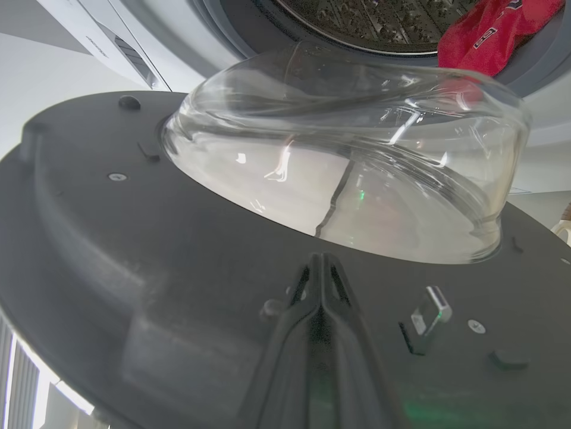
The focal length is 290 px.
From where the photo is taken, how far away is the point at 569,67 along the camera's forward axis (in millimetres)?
220

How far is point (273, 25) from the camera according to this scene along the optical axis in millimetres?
277

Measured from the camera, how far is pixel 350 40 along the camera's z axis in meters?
0.341

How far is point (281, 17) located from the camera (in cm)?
28.5

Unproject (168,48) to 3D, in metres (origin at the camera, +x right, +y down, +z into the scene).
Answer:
(-0.106, -0.150, 0.268)

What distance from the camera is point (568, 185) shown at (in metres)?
0.412

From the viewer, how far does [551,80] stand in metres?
0.233

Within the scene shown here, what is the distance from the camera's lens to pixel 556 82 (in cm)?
23.0

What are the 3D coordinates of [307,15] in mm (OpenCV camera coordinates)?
(23, -214, 306)

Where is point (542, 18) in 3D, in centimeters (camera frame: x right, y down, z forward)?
(23.2, -17.9, 23.3)

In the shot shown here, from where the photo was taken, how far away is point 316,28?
12.53 inches

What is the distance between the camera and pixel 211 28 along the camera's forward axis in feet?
0.787
